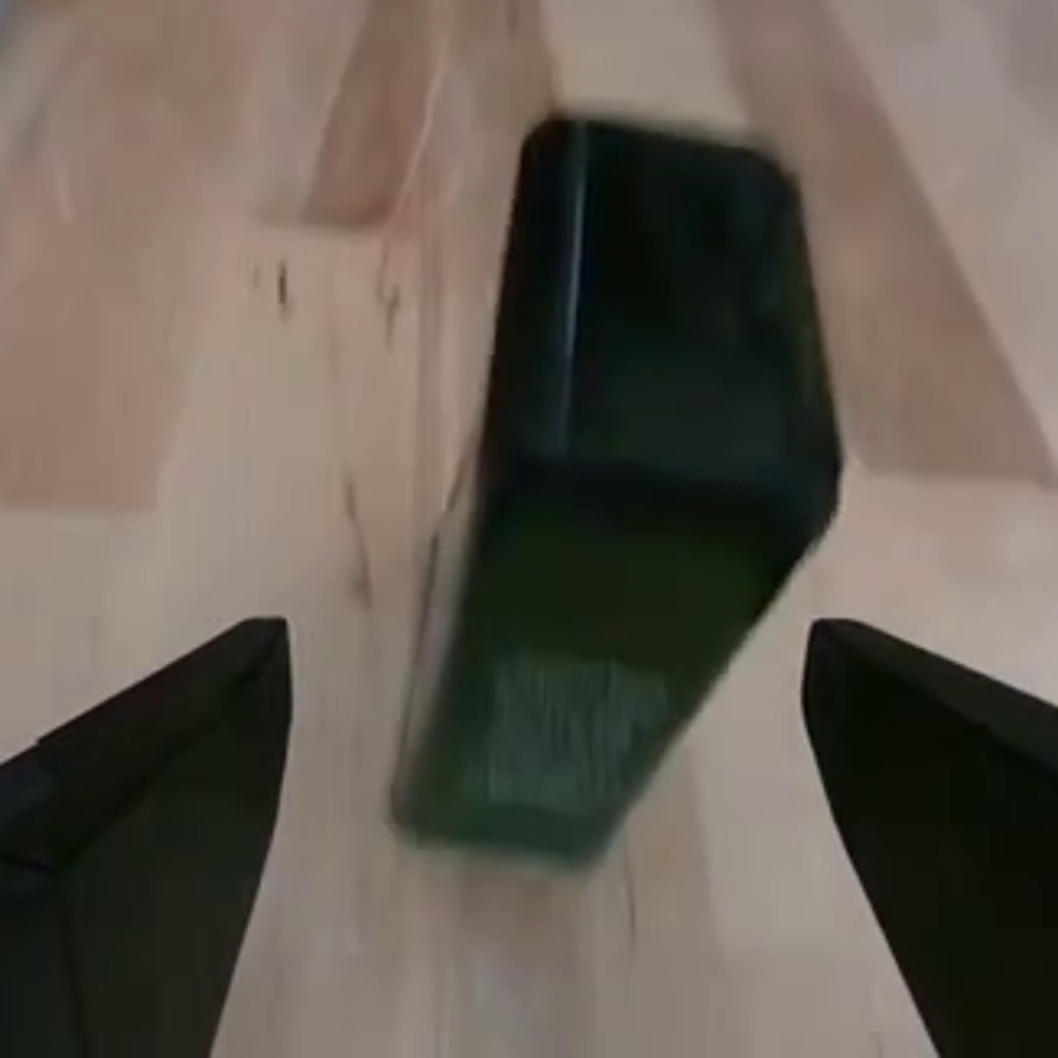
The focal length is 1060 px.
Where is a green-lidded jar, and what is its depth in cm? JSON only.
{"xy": [646, 493], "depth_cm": 9.7}
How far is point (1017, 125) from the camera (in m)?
0.319
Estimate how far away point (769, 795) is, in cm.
16.7
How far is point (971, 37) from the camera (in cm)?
35.3
